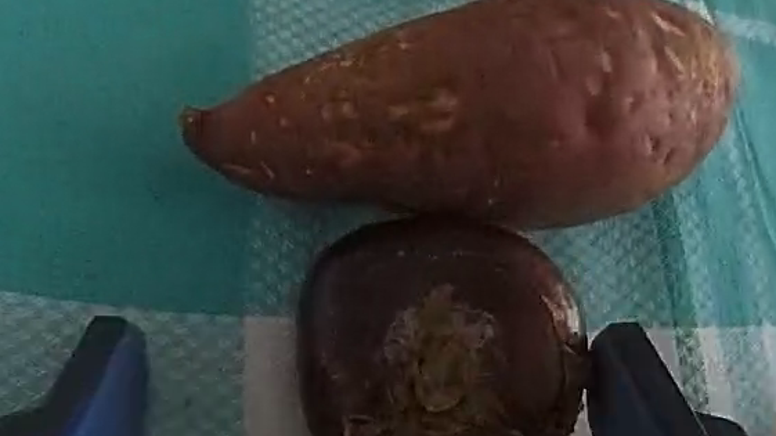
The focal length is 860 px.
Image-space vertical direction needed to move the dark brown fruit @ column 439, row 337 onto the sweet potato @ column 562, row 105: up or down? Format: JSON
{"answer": "up"}

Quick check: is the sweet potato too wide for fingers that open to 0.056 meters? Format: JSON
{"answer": false}

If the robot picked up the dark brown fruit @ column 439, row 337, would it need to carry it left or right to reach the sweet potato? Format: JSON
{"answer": "right"}

